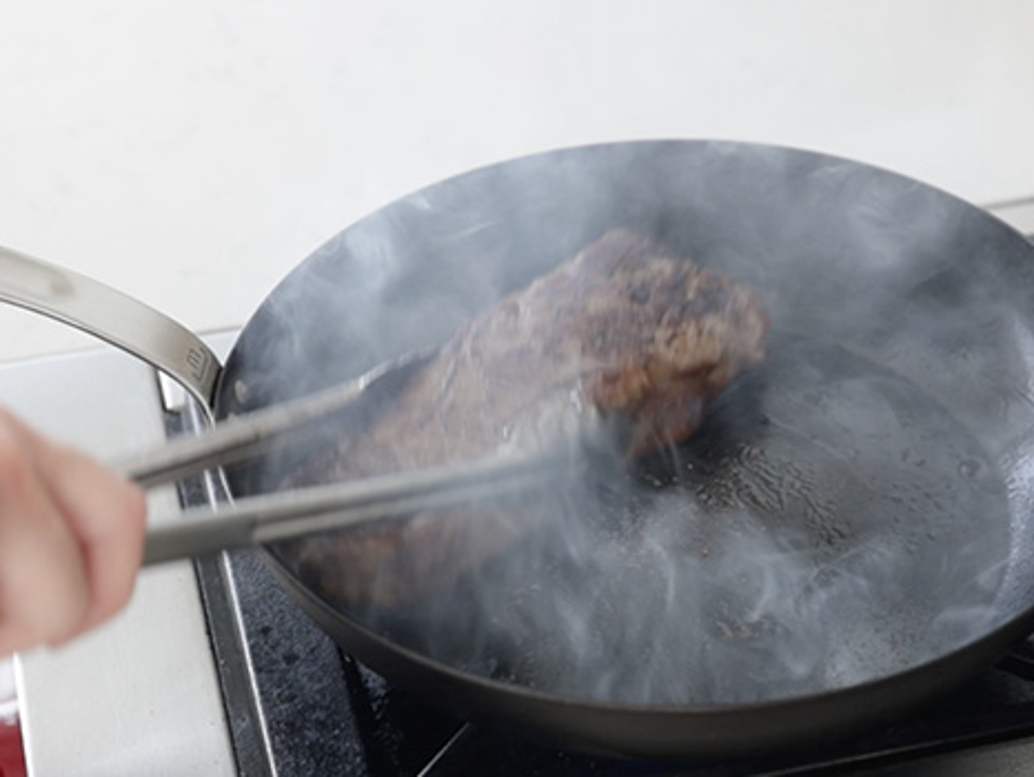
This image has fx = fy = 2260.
The width of the metal tongs is 3.9 cm.
Measured from the camera, the farther of the metal tongs and the searing meat is the searing meat.
Measured from the camera, the black frying pan seen at (791, 469) is 78.9 cm away.
From the searing meat seen at (524, 382) to the metal tongs seen at (336, 496) it is 12.0 cm.
